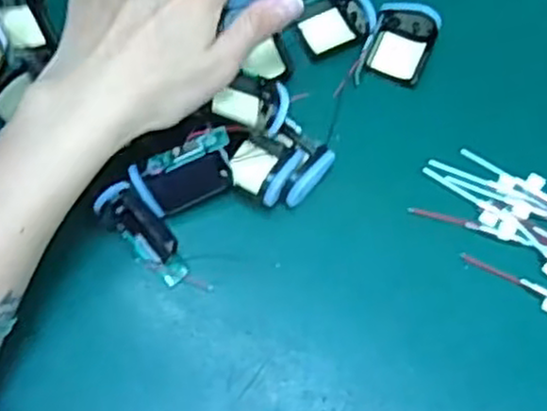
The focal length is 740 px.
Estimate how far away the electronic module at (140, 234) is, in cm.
37.7
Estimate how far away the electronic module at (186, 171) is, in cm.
38.5
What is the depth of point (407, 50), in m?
0.42
